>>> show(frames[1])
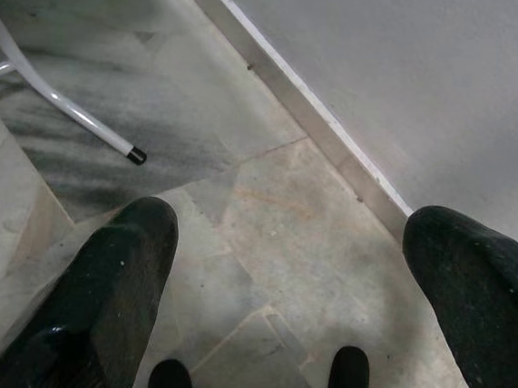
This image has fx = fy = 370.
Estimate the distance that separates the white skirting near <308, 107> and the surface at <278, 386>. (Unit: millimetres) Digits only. 548
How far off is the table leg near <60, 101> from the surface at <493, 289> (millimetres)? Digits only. 788
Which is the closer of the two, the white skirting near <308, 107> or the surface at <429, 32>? surface at <429, 32>
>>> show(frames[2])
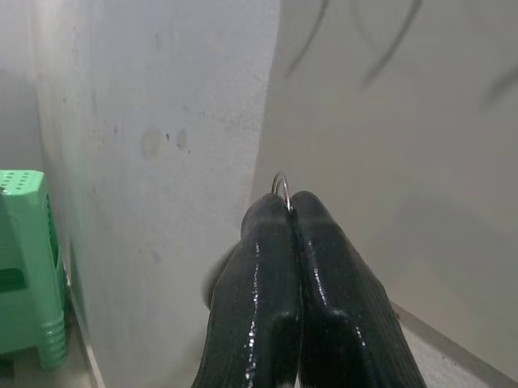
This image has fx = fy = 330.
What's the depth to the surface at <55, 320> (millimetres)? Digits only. 981
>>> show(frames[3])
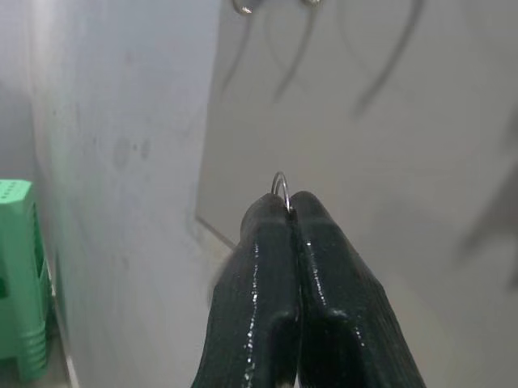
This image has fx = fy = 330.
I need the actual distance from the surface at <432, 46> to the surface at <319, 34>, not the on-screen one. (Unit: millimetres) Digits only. 68
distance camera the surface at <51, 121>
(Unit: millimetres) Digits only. 1073
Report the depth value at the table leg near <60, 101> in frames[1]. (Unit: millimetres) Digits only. 704
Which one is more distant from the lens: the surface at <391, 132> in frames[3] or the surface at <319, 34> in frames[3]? surface at <319, 34> in frames[3]
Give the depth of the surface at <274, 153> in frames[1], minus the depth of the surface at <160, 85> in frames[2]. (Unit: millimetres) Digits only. 394
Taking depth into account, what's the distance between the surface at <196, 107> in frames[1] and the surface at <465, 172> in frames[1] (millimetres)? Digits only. 556
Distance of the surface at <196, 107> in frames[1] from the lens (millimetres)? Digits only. 828
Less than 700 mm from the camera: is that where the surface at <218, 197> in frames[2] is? Yes.
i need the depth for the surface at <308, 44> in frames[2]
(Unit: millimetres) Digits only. 217
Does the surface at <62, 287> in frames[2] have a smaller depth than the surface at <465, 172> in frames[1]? No.
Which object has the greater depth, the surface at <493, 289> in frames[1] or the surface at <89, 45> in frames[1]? surface at <89, 45> in frames[1]
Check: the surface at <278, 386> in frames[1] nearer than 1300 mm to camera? Yes.
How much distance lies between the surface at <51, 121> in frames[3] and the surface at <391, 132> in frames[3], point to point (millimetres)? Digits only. 1201
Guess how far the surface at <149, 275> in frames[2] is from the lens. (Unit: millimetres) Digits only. 513
